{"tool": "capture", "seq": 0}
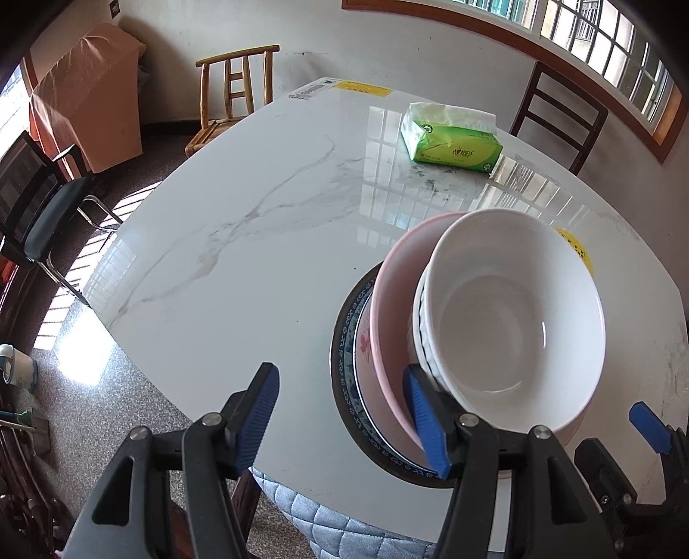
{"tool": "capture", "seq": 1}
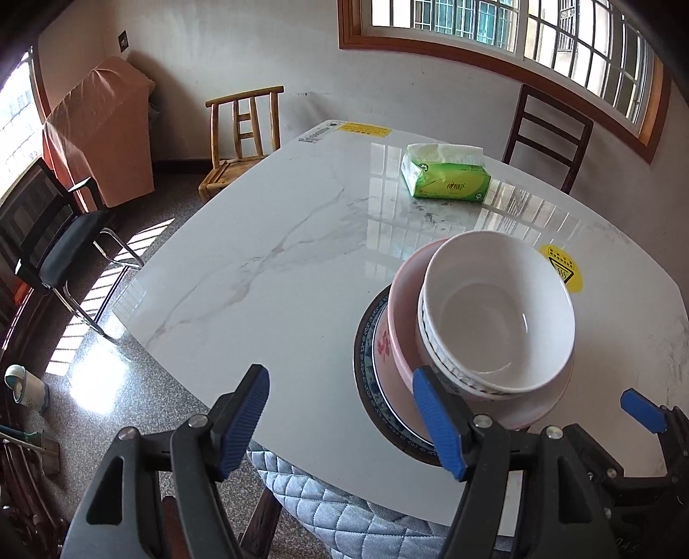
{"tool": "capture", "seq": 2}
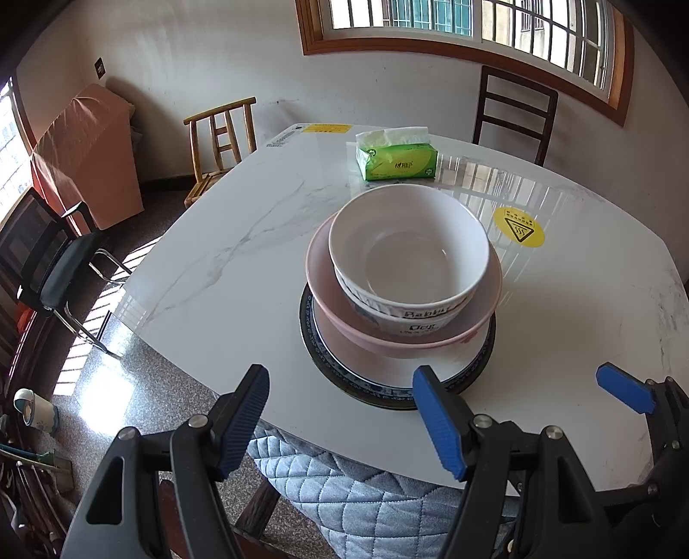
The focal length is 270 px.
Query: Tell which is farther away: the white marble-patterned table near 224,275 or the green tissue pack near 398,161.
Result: The green tissue pack
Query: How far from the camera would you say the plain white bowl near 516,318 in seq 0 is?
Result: 14.2cm
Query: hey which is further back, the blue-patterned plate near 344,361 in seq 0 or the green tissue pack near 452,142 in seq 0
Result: The green tissue pack
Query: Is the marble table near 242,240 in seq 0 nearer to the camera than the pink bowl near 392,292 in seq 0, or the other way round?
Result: The pink bowl
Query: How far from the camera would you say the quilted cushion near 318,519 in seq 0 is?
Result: 26.0cm
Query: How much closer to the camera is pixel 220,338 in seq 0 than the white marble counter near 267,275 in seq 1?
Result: 10.0cm
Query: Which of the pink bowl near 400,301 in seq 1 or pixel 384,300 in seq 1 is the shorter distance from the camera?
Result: The pink bowl near 400,301 in seq 1
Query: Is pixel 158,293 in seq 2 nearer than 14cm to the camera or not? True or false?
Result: False
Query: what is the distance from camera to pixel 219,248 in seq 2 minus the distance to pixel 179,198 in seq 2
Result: -134.0cm
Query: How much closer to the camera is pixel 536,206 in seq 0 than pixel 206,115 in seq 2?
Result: 69.0cm
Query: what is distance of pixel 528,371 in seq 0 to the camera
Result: 13.3cm
